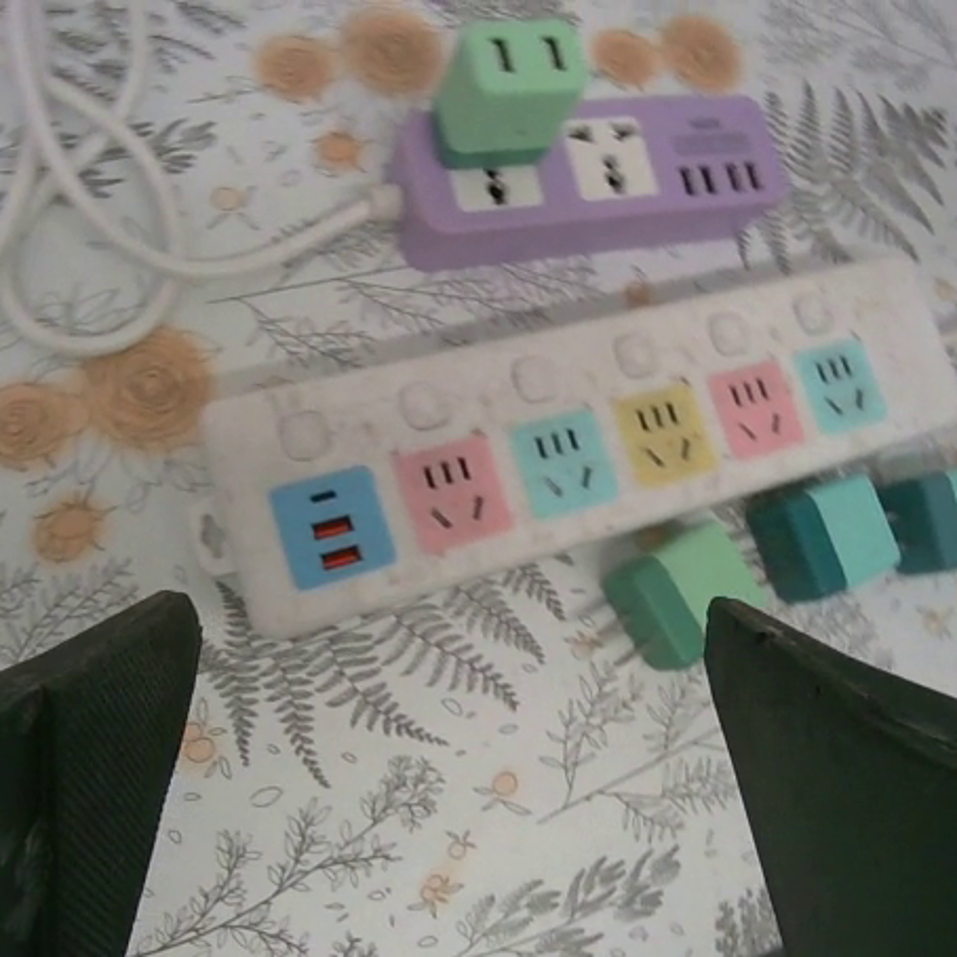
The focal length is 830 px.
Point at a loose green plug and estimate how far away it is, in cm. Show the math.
Pixel: (681, 595)
Edge pixels: (629, 636), (739, 548)
Apparent span = √((739 - 629)² + (636 - 548)²) = 141 px
Physical span ≈ 5.2 cm
Distance from the camera = focal length × physical span / apparent span = 830 × 5.2 / 141 = 30.6 cm
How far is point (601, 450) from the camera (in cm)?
29.4
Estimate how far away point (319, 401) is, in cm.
27.0
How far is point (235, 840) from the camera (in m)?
0.269
